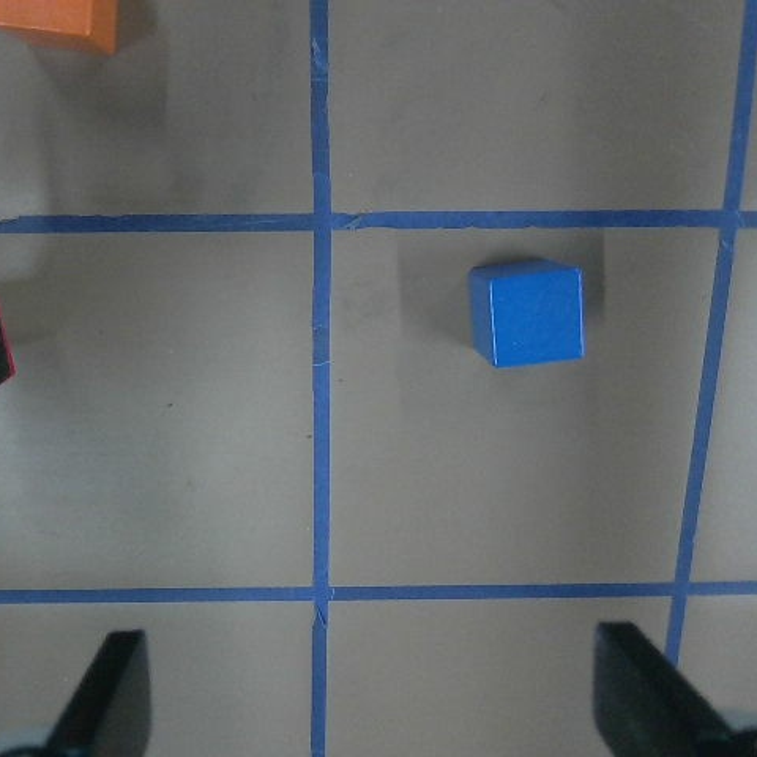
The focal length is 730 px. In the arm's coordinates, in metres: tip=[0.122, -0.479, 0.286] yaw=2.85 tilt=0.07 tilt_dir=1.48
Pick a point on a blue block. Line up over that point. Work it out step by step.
Blue block: pixel (524, 303)
Going straight down, the gripper lands at: (328, 390)
Error right in the image ≈ 0.104 m
Error up in the image ≈ 0.054 m
Image right, in the arm's axes = (cos(yaw), sin(yaw)) = (cos(2.85), sin(2.85)) = (-0.958, 0.287)
Image up, in the arm's axes = (-sin(yaw), cos(yaw)) = (-0.287, -0.958)
Move = error right × image right + error up × image up = 0.104 × (-0.958, 0.287) + 0.054 × (-0.287, -0.958) = (-0.115, -0.022) m
New position = tip + move = (0.122, -0.479) + (-0.115, -0.022) = (0.007, -0.501) m
Distance to move = √((-0.115)² + (-0.022)²) = 0.117 m
Already lined up (within 0.02 m)? 0.117 ≥ 0.02, so no
